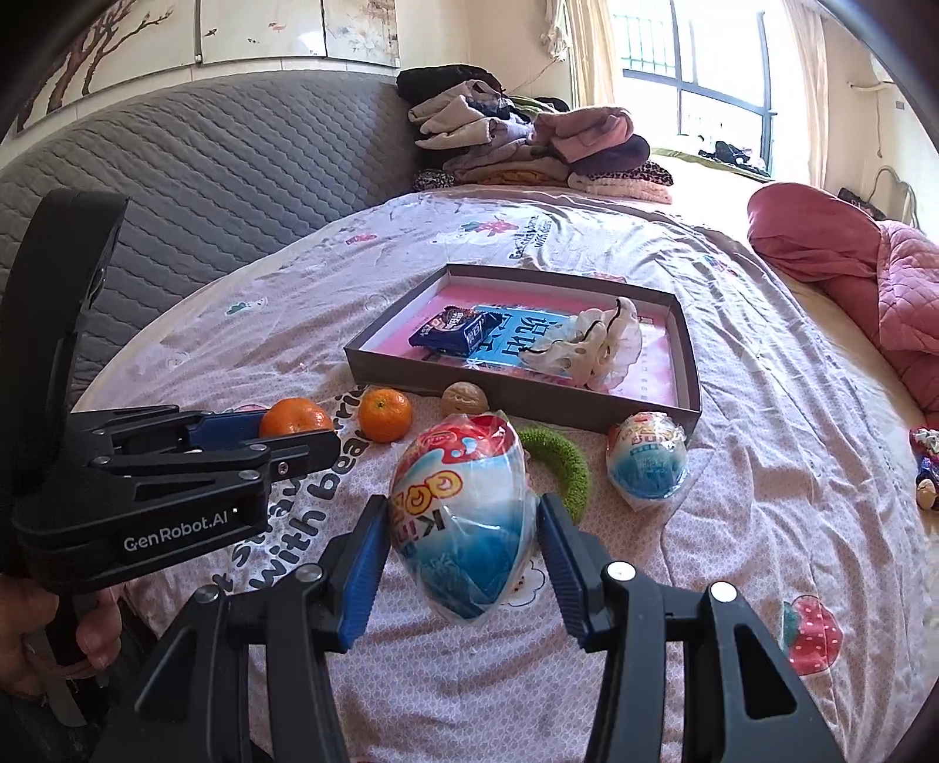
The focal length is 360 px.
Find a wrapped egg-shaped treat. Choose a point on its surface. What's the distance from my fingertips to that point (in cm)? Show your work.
Where the fingertips would meet: pixel (469, 510), depth ≈ 12.9 cm
Wrapped egg-shaped treat: pixel (464, 517), depth ≈ 9.2 cm
Forward = object depth − fingertip depth = 9.2 − 12.9 = -3.7 cm
Right of the fingertips ≈ -0.2 cm
Down from the fingertips ≈ -0.9 cm
Straight-line distance = √(forward² + right² + down²) = √((-3.7)² + (-0.2)² + (-0.9)²) = 3.8 cm
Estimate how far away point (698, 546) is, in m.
0.173
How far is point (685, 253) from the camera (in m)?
0.528
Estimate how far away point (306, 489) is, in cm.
23.1
